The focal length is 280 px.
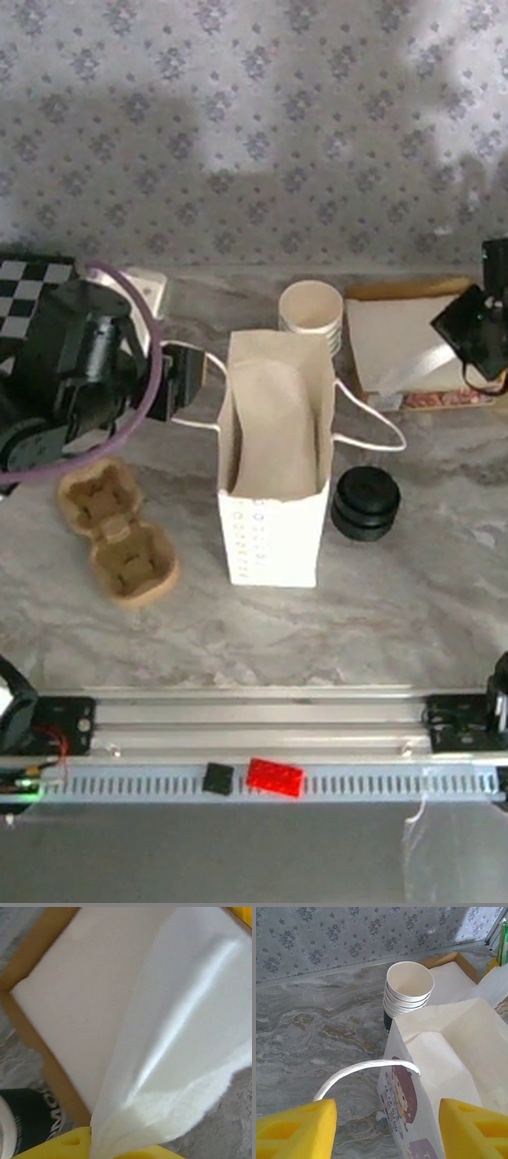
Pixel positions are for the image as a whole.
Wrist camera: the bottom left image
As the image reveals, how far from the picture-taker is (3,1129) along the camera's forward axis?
22.8cm

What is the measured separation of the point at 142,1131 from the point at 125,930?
24.6 cm

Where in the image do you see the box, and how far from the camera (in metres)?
(48, 1064), 0.291 metres

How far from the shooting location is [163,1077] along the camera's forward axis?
2.51 inches

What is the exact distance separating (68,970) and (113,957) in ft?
0.18

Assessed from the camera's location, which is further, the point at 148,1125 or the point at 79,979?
the point at 79,979

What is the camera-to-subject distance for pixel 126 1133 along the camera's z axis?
0.217 ft

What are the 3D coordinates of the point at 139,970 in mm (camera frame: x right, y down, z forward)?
(12, -59, 268)

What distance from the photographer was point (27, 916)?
38.4 centimetres

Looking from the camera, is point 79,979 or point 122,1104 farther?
point 79,979

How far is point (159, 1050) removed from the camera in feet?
0.21

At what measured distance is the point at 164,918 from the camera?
0.26m

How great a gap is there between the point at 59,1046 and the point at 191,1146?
0.17m

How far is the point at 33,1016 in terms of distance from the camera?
319mm

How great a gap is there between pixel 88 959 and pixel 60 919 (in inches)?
2.27

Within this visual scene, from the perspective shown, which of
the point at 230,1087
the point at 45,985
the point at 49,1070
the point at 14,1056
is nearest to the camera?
the point at 230,1087

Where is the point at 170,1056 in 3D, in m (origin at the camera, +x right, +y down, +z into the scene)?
(0.010, 0.005, 0.065)

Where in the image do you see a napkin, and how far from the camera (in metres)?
(181, 1028), 0.066 metres

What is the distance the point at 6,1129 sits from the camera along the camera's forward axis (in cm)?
23.0
